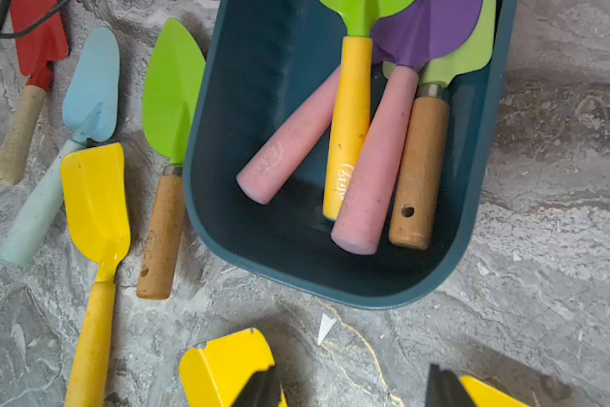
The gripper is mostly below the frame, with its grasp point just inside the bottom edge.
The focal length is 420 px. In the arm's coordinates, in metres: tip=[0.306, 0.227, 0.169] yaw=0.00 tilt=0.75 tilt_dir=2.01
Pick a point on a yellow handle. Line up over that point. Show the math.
Yellow handle: pixel (352, 102)
Where the gripper would land: (459, 305)
Offset right in the image ≈ -0.046 m
Offset up in the image ≈ 0.103 m
Image right, in the arm's axes = (cos(yaw), sin(yaw)) = (cos(0.00), sin(0.00)) = (1.000, 0.000)
Image up, in the arm's axes = (-sin(yaw), cos(yaw)) = (0.000, 1.000)
Move = offset right × image right + offset up × image up = -0.046 × (1.000, 0.000) + 0.103 × (0.000, 1.000) = (-0.046, 0.103) m
Goal = tip + move = (0.306, 0.227) + (-0.046, 0.103) = (0.260, 0.330) m
Length of the move = √((-0.046)² + 0.103²) = 0.113 m
Lined up already (within 0.02 m)? 0.113 ≥ 0.02, so no
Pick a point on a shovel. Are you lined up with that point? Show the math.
Shovel: pixel (93, 169)
Where the gripper would land: (459, 305)
Offset right in the image ≈ -0.279 m
Offset up in the image ≈ 0.085 m
Image right, in the arm's axes = (cos(yaw), sin(yaw)) = (cos(0.00), sin(0.00)) = (1.000, 0.000)
Image up, in the arm's axes = (-sin(yaw), cos(yaw)) = (0.000, 1.000)
Move = offset right × image right + offset up × image up = -0.279 × (1.000, 0.000) + 0.085 × (0.000, 1.000) = (-0.279, 0.085) m
Goal = tip + move = (0.306, 0.227) + (-0.279, 0.085) = (0.027, 0.312) m
Length of the move = √((-0.279)² + 0.085²) = 0.292 m
Lined up (within 0.02 m)? 0.292 ≥ 0.02, so no
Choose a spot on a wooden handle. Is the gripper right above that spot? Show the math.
Wooden handle: pixel (6, 171)
Where the gripper would land: (459, 305)
Offset right in the image ≈ -0.357 m
Offset up in the image ≈ 0.084 m
Image right, in the arm's axes = (cos(yaw), sin(yaw)) = (cos(0.00), sin(0.00)) = (1.000, 0.000)
Image up, in the arm's axes = (-sin(yaw), cos(yaw)) = (0.000, 1.000)
Move = offset right × image right + offset up × image up = -0.357 × (1.000, 0.000) + 0.084 × (0.000, 1.000) = (-0.357, 0.084) m
Goal = tip + move = (0.306, 0.227) + (-0.357, 0.084) = (-0.051, 0.311) m
Length of the move = √((-0.357)² + 0.084²) = 0.367 m
Lined up (within 0.02 m)? 0.367 ≥ 0.02, so no
